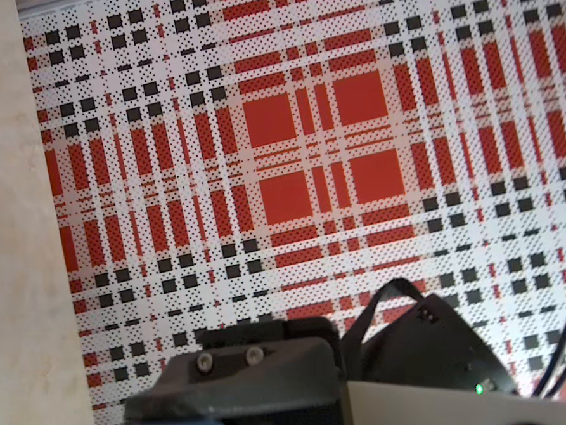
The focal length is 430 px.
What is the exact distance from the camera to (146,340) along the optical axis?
2.058ft

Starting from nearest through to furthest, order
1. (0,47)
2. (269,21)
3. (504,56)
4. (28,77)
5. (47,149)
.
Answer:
(0,47)
(28,77)
(47,149)
(269,21)
(504,56)

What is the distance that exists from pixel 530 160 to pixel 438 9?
254 millimetres

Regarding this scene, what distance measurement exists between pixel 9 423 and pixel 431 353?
0.34 metres

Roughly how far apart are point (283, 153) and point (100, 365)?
0.42 metres

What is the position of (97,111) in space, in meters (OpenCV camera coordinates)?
(-0.290, -0.149, 0.625)

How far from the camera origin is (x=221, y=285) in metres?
0.65

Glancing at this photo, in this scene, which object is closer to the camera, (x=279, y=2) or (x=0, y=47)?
(x=0, y=47)

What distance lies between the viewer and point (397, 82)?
70.9cm

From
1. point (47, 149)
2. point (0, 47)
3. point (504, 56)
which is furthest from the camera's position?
point (504, 56)

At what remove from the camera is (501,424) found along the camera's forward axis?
14.8 cm

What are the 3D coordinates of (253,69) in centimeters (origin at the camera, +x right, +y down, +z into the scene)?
(-5.2, -20.6, 67.0)

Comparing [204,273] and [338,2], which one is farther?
[338,2]

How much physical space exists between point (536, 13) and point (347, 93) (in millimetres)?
302

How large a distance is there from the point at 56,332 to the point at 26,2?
46.6 centimetres

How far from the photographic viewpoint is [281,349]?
157 mm

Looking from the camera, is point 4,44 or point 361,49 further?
point 361,49

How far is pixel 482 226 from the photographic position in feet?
2.37

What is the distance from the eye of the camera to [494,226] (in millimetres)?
725

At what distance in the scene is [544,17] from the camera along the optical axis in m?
0.75

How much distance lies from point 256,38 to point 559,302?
58.4 cm

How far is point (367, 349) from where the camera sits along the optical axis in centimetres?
25.1

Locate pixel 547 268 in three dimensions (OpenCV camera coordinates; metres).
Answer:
(0.377, 0.080, 0.736)
